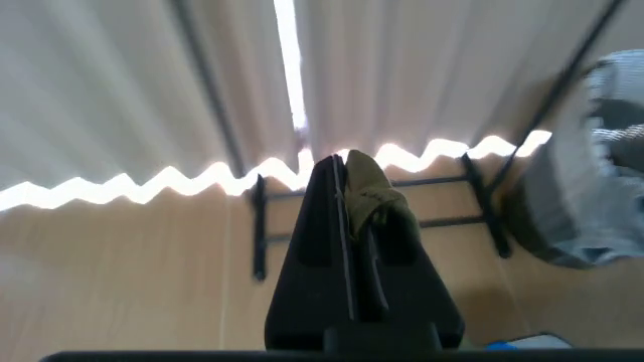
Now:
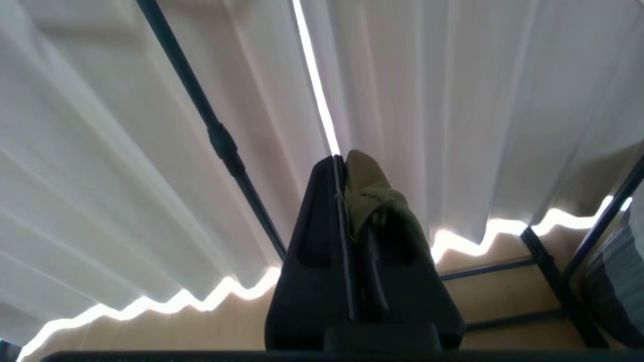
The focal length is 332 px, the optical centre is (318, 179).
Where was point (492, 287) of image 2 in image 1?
[425, 197]
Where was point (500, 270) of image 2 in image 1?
[434, 184]
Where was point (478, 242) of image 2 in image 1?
[418, 155]
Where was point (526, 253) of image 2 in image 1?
[460, 171]
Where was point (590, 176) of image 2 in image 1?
[527, 98]
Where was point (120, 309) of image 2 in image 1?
[43, 197]
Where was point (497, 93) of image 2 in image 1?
out of view
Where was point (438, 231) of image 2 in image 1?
[383, 144]
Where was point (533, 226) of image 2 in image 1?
[470, 150]
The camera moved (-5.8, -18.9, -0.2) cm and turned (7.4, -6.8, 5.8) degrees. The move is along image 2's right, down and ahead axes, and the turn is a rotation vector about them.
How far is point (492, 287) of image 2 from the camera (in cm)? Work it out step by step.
Match in image 1: (425, 197)
Lens distortion: small
Without the rotation = (425, 197) rotated by (-7.4, 6.8, -5.8) degrees = (476, 229)
Disparity in y = 229 − 287 = -58 px
Pixels from centre = 229 − 179 = 50 px
Depth = (focal length × move down − pixels from centre × move ahead) / disparity = (332 × (-18.9) − 50 × (-0.2)) / (-58) = (-6274.8 − (-10)) / (-58) = -6264.8 / (-58) = 108.0 cm
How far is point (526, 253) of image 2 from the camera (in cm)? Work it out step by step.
Match in image 1: (460, 171)
Lens distortion: small
Without the rotation = (460, 171) rotated by (-7.4, 6.8, -5.8) degrees = (510, 197)
Disparity in y = 197 − 253 = -56 px
Pixels from centre = 197 − 179 = 18 px
Depth = (focal length × move down − pixels from centre × move ahead) / disparity = (332 × (-18.9) − 18 × (-0.2)) / (-56) = (-6274.8 − (-3.6)) / (-56) = -6271.2 / (-56) = 112.0 cm
